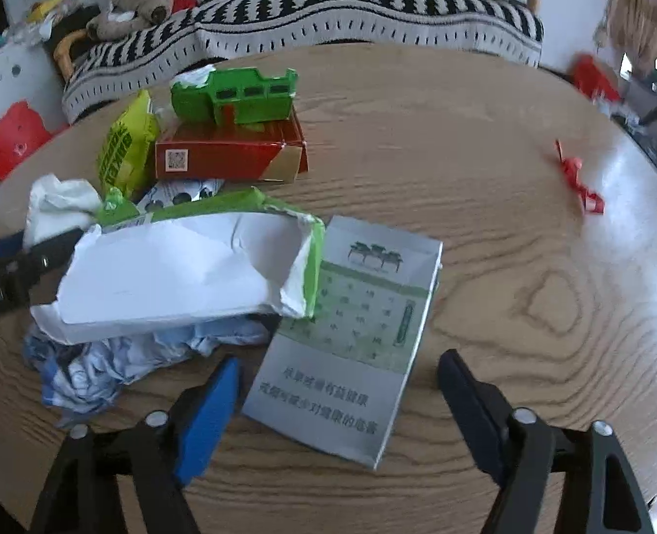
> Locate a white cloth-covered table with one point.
I'd need a view that shows the white cloth-covered table, and this one doesn't.
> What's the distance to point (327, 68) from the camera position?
Estimated at 0.285m.
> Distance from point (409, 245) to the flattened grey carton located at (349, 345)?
Close to 0.049m.
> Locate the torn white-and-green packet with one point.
(177, 272)
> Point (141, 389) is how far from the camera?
That's 0.123m.
